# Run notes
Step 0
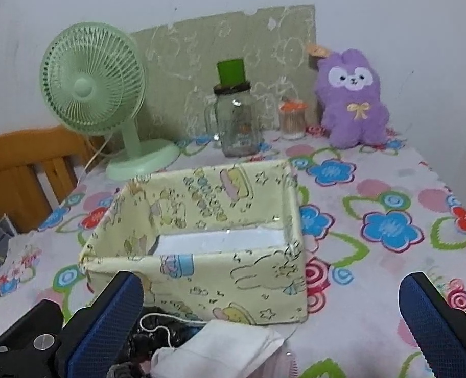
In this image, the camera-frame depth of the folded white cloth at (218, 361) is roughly 20.1 centimetres.
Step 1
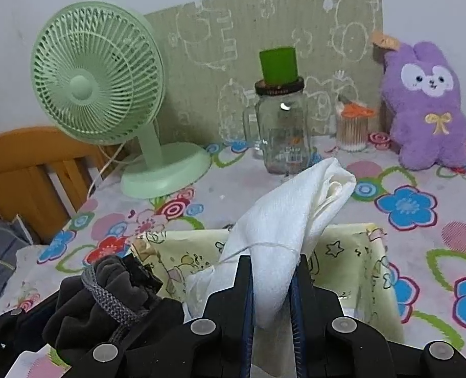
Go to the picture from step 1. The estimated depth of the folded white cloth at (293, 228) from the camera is 11.0 centimetres.
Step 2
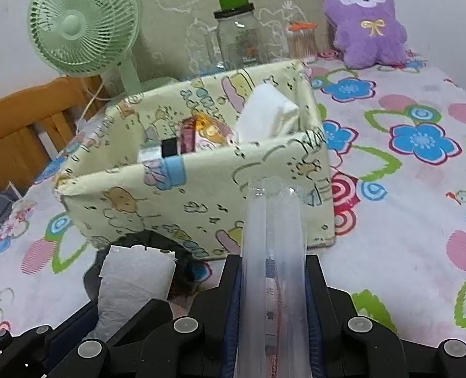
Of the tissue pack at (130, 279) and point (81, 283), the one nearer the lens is the tissue pack at (130, 279).
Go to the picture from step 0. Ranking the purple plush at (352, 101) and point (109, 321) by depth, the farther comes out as the purple plush at (352, 101).
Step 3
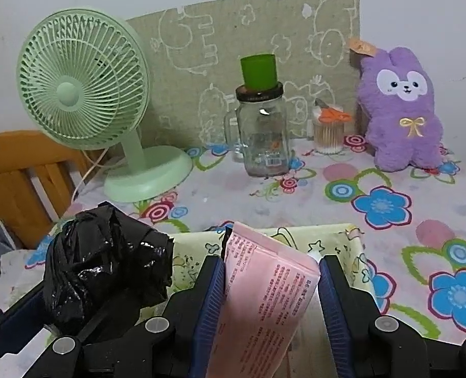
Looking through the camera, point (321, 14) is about 47.4 centimetres away.
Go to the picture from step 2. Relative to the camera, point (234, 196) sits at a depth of 19.4 centimetres.
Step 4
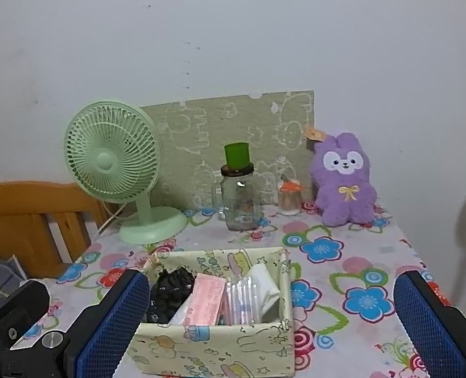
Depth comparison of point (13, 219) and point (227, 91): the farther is point (13, 219).
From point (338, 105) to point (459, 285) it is 76.2 centimetres.
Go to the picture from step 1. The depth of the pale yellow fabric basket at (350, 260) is 22.7 centimetres.
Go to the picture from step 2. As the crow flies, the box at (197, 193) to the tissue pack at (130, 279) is 7.2 centimetres.
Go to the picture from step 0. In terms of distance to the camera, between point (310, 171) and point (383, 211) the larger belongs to point (310, 171).
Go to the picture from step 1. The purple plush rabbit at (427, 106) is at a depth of 38.7 centimetres.
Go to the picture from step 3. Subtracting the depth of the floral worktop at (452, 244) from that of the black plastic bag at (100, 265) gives -18.6 centimetres.
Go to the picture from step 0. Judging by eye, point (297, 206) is 26.7 centimetres from the camera.
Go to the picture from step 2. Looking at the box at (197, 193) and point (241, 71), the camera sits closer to the box at (197, 193).
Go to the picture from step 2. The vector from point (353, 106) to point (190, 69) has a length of 42.8 centimetres.
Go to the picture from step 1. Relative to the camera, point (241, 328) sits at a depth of 8.0 centimetres.
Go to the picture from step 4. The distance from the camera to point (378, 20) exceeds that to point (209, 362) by 30.5 centimetres.
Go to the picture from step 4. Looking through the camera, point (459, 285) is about 84.1 centimetres away.
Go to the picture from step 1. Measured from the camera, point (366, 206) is 37.6 centimetres away.
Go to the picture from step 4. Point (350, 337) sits 36.1 centimetres from the camera.
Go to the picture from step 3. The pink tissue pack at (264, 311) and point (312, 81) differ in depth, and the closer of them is the pink tissue pack at (264, 311).
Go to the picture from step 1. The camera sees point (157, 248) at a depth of 26.1 centimetres.
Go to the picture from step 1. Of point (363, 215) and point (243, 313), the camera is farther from point (363, 215).
